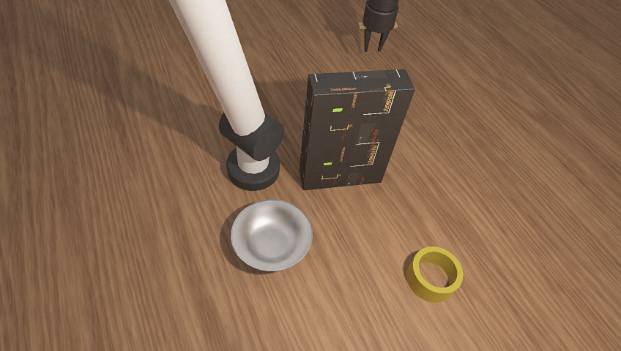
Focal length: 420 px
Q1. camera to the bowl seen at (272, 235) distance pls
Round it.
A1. 88 centimeters

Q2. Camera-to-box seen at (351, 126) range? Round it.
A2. 82 centimeters

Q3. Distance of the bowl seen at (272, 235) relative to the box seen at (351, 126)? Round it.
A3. 28 centimeters

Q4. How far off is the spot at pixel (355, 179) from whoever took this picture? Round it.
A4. 96 centimeters

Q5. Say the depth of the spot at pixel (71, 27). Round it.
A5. 126 centimeters

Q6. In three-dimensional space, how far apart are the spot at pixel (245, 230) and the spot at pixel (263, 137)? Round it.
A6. 20 centimeters

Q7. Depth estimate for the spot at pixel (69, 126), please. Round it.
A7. 102 centimeters

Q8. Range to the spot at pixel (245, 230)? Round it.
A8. 87 centimeters

